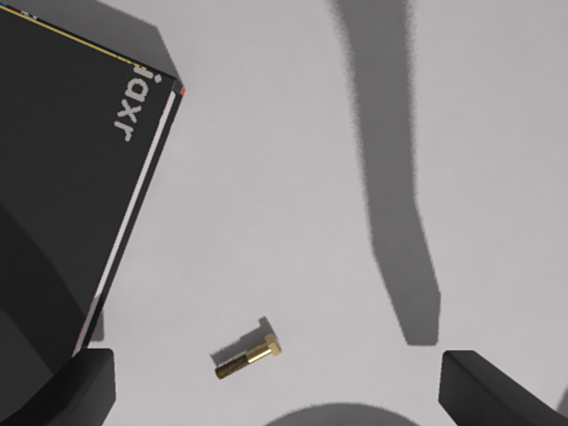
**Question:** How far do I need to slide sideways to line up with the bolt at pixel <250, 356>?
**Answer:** Left by 0.8 cm.

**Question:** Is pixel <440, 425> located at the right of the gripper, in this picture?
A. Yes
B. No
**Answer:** A

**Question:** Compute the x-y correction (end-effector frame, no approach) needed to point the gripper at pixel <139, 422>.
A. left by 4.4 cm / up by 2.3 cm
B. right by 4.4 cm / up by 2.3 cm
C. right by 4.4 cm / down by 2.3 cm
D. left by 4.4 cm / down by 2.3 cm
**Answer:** D

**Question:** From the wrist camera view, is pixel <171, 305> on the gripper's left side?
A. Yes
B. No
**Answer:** A

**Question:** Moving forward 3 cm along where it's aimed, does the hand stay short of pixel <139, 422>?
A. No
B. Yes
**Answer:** A

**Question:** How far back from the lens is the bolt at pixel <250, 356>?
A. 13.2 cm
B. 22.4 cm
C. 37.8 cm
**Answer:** A

